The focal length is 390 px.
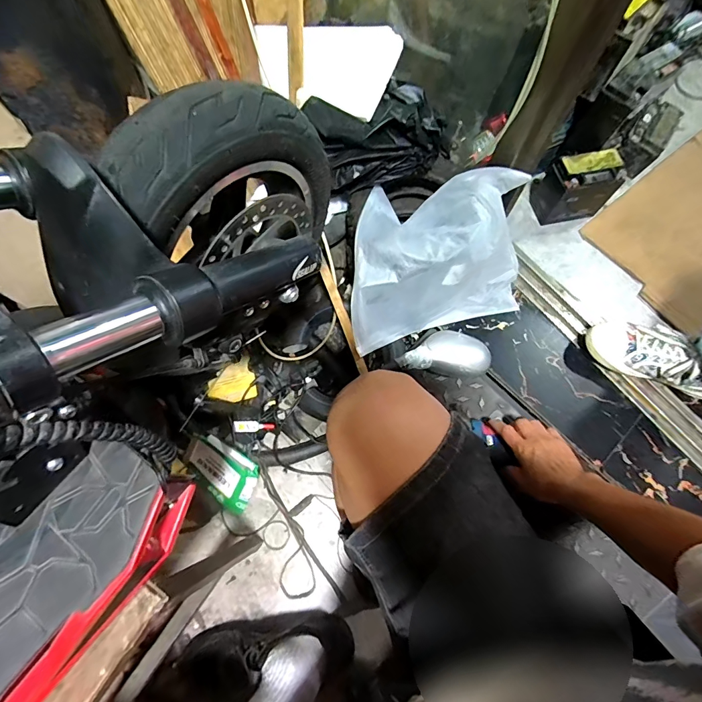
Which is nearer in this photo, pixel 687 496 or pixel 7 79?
pixel 7 79

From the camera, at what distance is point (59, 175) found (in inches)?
7.70

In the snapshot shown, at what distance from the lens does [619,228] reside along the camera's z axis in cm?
88.9

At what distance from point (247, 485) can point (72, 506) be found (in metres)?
0.425

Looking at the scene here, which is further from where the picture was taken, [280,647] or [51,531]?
[280,647]

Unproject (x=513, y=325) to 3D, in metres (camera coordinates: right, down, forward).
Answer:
(0.342, -0.053, 0.813)

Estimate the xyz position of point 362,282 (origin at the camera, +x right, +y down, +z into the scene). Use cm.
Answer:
(1.9, -12.1, 68.1)

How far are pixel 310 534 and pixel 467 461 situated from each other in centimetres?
51.3

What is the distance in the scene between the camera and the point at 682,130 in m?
0.953

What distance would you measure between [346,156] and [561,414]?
631mm

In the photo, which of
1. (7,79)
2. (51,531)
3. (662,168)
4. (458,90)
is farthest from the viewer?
(662,168)

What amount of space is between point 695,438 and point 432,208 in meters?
0.664

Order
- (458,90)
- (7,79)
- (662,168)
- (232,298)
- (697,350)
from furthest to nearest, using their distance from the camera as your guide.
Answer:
(662,168), (458,90), (697,350), (7,79), (232,298)

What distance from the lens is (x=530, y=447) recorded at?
622mm

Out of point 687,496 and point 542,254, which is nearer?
point 687,496

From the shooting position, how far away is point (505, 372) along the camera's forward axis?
30.54 inches

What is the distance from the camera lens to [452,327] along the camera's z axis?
812mm

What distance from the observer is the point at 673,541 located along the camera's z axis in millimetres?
435

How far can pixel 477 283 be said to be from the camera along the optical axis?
2.499 ft

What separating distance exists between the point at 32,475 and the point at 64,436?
0.116 meters

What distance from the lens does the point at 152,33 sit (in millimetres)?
606

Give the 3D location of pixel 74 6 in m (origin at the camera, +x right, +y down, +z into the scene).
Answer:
(-0.428, -0.533, 0.597)

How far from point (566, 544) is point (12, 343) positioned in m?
0.872
